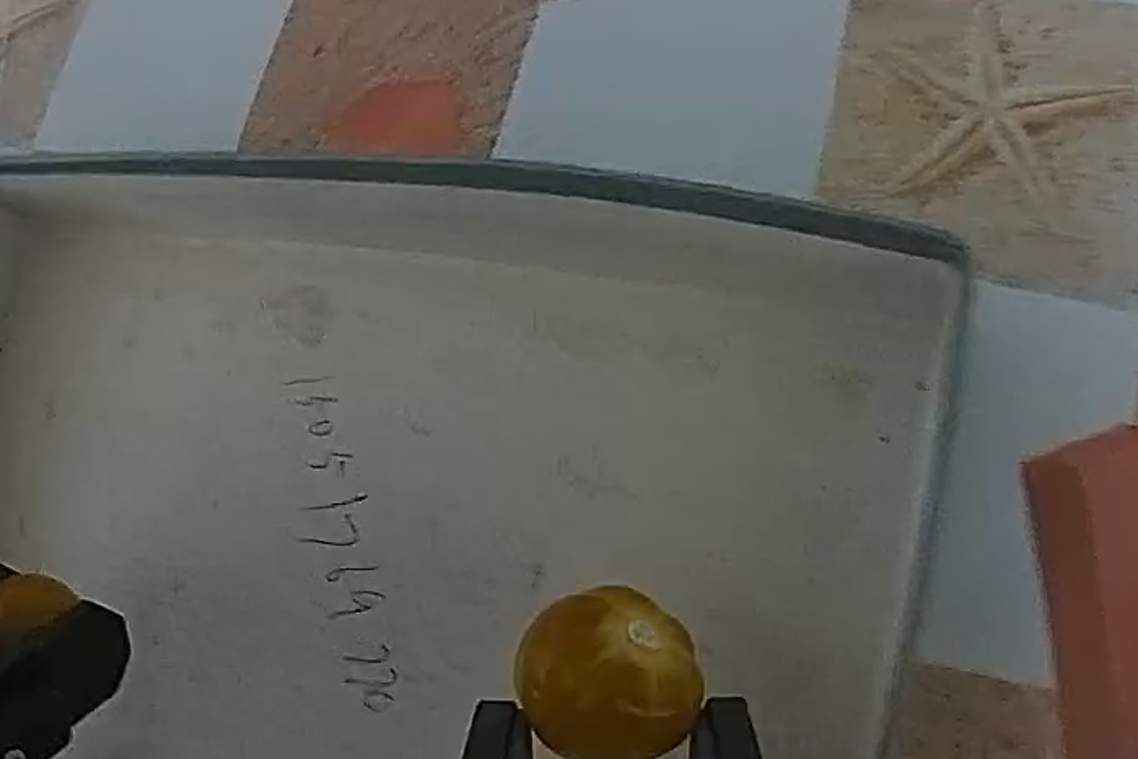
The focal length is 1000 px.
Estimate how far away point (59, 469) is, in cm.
19.8
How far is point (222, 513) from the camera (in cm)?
18.6
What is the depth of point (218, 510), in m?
0.186
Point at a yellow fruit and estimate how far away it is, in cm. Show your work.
Location: (606, 675)
Edges: (518, 698), (696, 657)
Apparent span = √((696 − 518)² + (698 − 657)²) = 183 px
Actual span ≈ 2.2 cm
Distance = focal length × actual span ÷ apparent span = 1000 × 2.2 ÷ 183 = 12.0 cm
